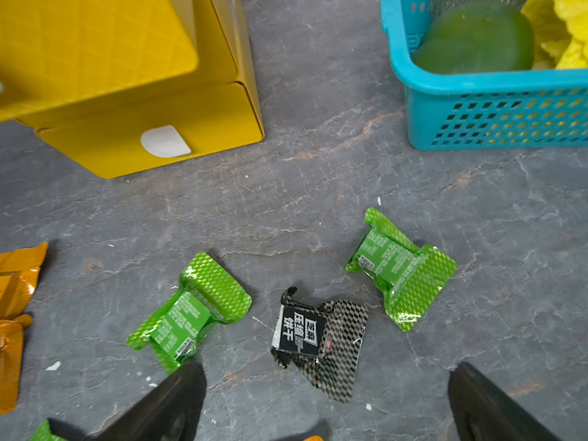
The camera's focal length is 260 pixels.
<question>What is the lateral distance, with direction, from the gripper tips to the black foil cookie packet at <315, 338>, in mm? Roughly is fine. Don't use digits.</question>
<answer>left by ten millimetres</answer>
